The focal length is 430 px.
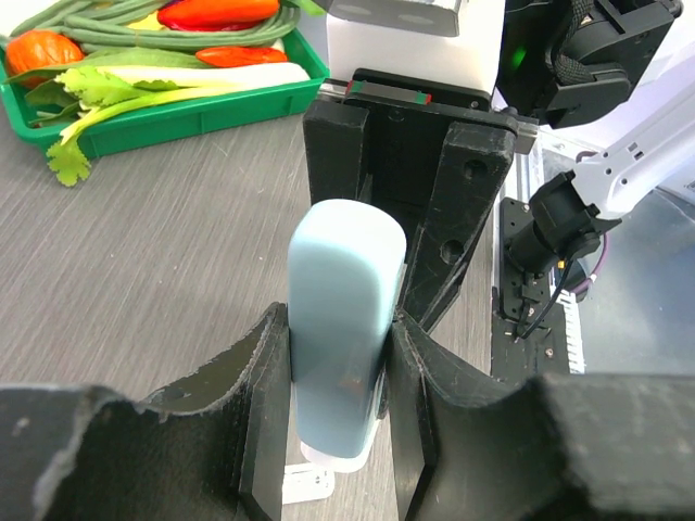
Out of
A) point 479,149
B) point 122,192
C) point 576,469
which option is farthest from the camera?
point 122,192

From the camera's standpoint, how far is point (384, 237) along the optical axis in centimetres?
10.6

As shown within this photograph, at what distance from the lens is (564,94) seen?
214 mm

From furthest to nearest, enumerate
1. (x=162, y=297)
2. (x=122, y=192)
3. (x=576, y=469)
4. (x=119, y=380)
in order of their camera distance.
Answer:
(x=122, y=192)
(x=162, y=297)
(x=119, y=380)
(x=576, y=469)

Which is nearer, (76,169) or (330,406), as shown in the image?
(330,406)

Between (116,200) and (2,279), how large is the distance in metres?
0.13

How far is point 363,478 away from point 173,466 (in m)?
0.39

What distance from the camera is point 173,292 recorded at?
17.26 inches

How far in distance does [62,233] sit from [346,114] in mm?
417

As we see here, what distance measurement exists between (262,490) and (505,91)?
23.8 centimetres

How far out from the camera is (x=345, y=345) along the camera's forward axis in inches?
4.88

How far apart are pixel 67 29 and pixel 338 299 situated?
545mm

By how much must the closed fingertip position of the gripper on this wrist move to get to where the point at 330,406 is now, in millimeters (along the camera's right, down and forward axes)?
(-3, 31, -3)

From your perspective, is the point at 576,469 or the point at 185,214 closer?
the point at 576,469

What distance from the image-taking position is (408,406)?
8.9 centimetres

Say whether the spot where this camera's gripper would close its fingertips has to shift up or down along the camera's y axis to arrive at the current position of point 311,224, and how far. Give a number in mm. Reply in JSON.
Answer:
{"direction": "up", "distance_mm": 28}

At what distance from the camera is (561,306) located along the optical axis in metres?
0.56

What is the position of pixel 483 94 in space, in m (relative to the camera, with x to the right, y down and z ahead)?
(0.046, -0.058, 0.145)

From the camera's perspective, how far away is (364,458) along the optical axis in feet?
0.56

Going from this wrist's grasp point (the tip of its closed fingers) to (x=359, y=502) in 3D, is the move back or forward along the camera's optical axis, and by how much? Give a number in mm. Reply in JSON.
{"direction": "forward", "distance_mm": 240}

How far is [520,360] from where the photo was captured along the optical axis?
0.51m

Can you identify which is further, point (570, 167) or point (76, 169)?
point (570, 167)

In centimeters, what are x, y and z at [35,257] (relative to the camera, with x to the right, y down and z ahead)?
(-31.0, -0.5, 41.8)

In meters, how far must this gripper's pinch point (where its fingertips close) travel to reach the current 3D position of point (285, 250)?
0.36

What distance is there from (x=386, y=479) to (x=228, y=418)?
1.289 ft

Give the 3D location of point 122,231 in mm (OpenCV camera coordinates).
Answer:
(-243, -33, 455)

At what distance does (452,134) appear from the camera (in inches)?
5.37
